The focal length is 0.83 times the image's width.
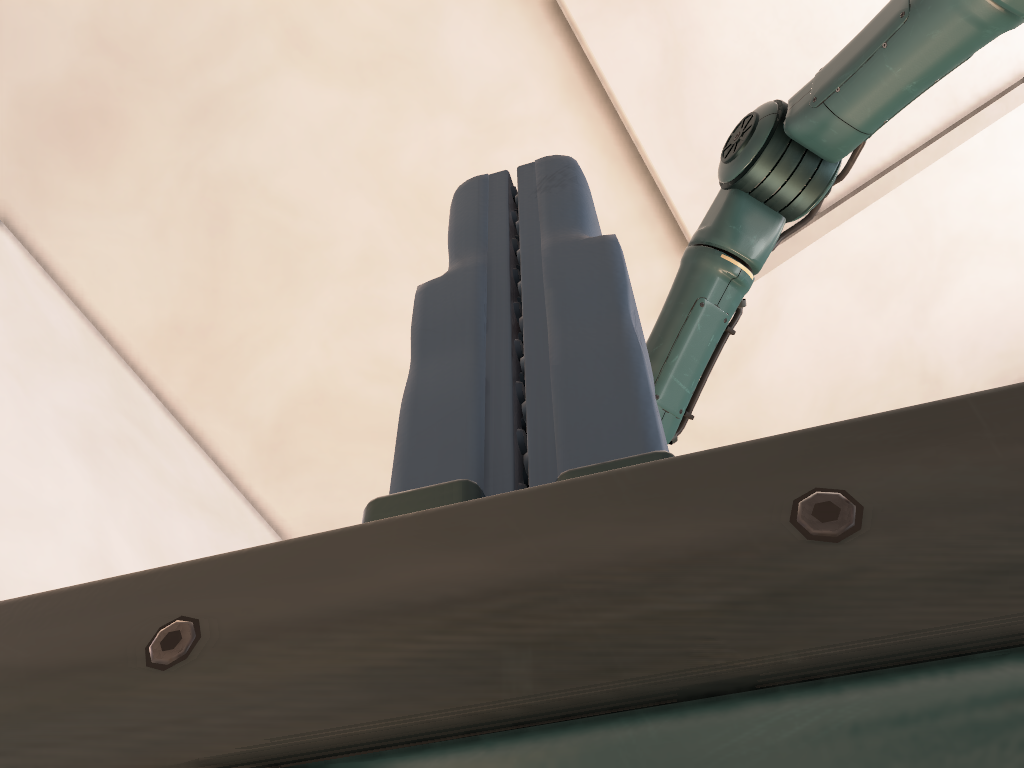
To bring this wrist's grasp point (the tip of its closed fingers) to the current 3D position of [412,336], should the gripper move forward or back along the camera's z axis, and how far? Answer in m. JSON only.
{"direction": "back", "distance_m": 0.036}

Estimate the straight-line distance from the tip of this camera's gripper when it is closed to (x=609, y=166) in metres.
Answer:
2.189

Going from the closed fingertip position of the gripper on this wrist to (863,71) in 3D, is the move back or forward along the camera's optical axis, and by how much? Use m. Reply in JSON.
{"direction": "forward", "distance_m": 0.478}

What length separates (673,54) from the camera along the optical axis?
2.146 metres

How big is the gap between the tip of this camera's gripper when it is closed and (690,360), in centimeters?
60.5

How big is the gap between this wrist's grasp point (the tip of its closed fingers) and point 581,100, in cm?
216.2

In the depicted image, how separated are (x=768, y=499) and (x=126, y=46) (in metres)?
2.253

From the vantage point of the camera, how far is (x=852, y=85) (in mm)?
639

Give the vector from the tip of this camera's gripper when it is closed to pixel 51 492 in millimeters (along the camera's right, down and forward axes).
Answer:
(-842, 227, 1413)

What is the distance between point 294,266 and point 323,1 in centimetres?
63.4

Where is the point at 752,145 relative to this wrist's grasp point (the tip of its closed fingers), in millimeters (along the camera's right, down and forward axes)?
(197, -169, 564)

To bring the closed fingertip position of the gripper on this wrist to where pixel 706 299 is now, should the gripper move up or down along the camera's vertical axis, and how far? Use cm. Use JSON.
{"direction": "up", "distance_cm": 4.3}

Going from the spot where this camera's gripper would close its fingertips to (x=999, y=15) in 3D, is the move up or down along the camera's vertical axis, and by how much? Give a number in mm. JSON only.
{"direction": "up", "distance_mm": 208}

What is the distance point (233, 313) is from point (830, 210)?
1.609 meters

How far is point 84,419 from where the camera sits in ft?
6.000

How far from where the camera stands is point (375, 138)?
2130 mm

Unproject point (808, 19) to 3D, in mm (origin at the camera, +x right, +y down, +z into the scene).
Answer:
(753, -926, 2178)

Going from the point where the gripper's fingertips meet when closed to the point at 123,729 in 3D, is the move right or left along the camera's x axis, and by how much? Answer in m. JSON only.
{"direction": "left", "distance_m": 0.031}

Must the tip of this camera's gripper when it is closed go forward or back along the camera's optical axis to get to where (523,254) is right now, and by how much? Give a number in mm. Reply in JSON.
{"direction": "back", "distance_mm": 28}

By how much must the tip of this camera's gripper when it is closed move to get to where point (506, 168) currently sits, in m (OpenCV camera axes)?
(-0.017, -0.526, 2.060)
